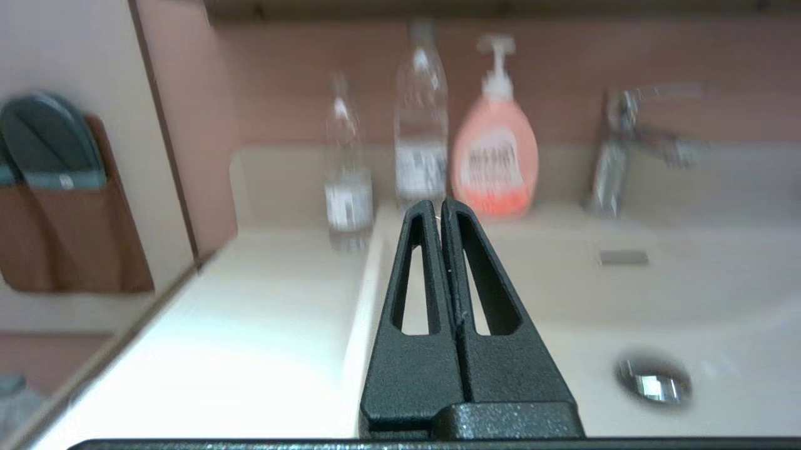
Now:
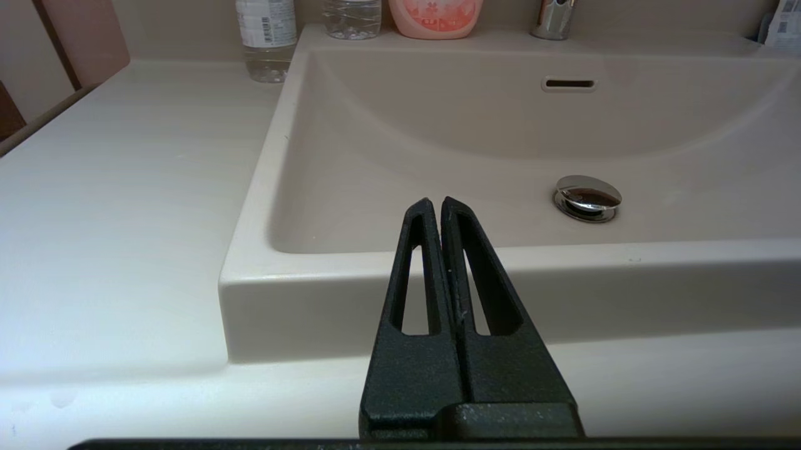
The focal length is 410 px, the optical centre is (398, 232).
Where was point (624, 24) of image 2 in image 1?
[675, 193]
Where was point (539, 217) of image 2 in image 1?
[602, 399]
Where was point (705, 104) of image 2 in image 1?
[774, 275]
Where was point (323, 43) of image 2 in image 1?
[395, 228]
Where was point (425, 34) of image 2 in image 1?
[484, 215]
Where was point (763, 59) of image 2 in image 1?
out of view
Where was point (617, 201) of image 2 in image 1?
[685, 385]
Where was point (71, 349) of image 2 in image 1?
out of view
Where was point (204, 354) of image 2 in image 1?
out of view
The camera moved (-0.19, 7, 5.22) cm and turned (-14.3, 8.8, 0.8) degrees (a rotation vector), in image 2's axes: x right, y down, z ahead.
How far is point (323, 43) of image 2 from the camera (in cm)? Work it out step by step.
Match in image 1: (395, 228)
Lens distortion: small
Corrected for the turn = (395, 228) rotated by (14.3, -8.8, -0.8) degrees = (329, 123)
Shift in y = 123 - 43 = 80 px
Pixels from centre = 123 - 232 = -109 px
Depth = (focal length * move down - pixels from centre * move ahead) / shift = (410 * 7 - (-109) * 5.22) / 80 = (2870 - (-568.98)) / 80 = 3438.98 / 80 = 43.0 cm
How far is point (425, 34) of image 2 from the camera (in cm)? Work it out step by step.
Match in image 1: (484, 215)
Lens distortion: small
Corrected for the turn = (484, 215) rotated by (14.3, -8.8, -0.8) degrees = (421, 110)
Shift in y = 110 - 34 = 76 px
Pixels from centre = 110 - 232 = -122 px
Depth = (focal length * move down - pixels from centre * move ahead) / shift = (410 * 7 - (-122) * 5.22) / 76 = (2870 - (-636.84)) / 76 = 3506.84 / 76 = 46.1 cm
